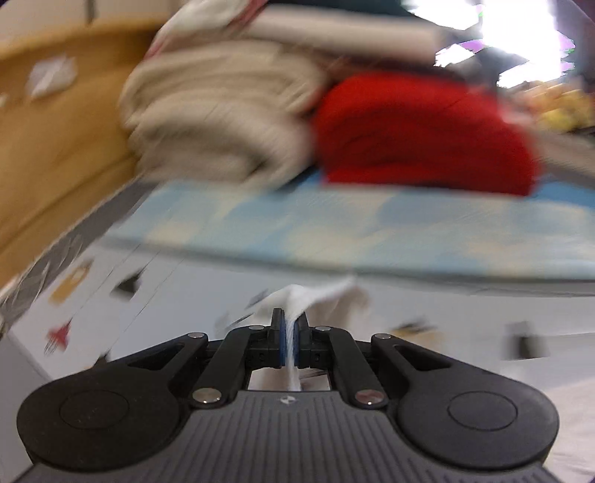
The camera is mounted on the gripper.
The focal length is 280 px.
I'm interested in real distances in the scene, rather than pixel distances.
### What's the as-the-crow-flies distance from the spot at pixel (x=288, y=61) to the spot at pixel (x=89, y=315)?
66.5 centimeters

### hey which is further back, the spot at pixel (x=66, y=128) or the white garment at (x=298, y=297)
the spot at pixel (x=66, y=128)

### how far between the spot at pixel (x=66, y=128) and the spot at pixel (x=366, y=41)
81.6 centimeters

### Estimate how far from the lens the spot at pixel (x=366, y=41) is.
48.8 centimeters

